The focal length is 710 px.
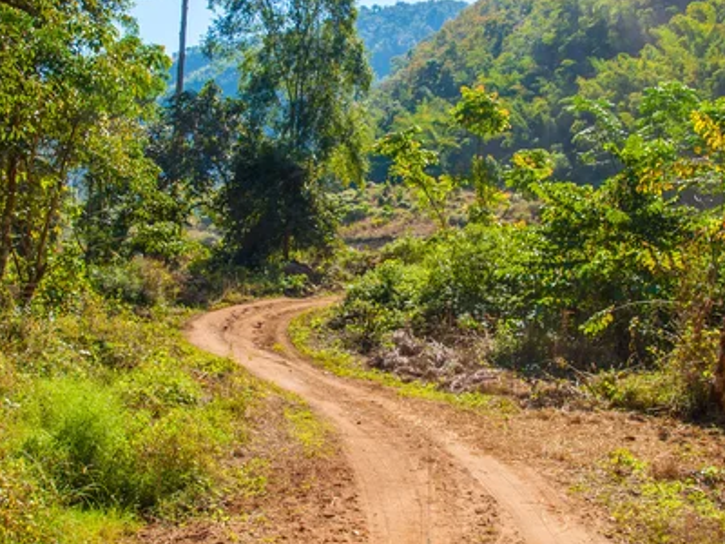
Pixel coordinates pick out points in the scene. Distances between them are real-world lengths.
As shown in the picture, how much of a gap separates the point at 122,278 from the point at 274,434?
11.7 meters

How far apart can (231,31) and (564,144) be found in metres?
49.3

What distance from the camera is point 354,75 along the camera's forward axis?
29094 millimetres

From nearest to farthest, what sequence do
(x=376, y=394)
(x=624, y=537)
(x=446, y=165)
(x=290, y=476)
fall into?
(x=624, y=537)
(x=290, y=476)
(x=376, y=394)
(x=446, y=165)

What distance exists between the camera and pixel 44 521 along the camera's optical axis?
5.19m

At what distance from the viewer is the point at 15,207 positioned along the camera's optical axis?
1019 cm

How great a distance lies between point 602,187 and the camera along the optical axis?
12.3 m

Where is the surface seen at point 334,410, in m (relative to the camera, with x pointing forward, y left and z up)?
(9.81, 0.39, -1.88)

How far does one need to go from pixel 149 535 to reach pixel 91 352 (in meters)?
4.85

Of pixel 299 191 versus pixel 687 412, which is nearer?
pixel 687 412

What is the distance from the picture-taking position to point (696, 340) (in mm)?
9141

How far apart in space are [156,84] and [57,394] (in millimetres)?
4472

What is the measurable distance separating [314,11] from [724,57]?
155ft

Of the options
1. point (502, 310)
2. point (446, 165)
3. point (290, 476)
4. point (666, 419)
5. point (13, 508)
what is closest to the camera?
point (13, 508)

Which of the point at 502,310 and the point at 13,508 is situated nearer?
the point at 13,508

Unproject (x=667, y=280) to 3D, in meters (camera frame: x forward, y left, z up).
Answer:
(11.32, -4.78, -0.12)

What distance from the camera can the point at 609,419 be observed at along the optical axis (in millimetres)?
9026

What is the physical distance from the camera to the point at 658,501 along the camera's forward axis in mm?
6351

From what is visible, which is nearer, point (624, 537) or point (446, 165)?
point (624, 537)

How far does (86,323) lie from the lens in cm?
1119

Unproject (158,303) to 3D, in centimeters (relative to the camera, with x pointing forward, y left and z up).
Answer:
(1861, 533, -82)

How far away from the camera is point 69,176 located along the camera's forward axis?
11.5 m

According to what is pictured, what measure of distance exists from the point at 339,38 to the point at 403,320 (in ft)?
56.0
